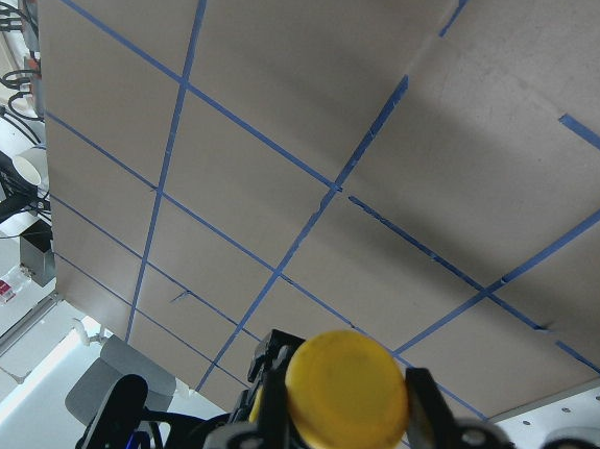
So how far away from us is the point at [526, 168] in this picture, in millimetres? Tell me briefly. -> Estimated at 489 mm.
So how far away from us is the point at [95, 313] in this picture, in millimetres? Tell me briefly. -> Estimated at 1329 mm.
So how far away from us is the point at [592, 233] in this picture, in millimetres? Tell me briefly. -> Estimated at 502 mm.
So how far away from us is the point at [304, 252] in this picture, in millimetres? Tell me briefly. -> Estimated at 744 mm.
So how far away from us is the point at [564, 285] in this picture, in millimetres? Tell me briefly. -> Estimated at 560 mm.
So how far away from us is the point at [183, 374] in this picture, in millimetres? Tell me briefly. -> Estimated at 1323 mm.
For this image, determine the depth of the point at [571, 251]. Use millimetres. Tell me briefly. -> The point at [571, 251] sits about 526 mm away.
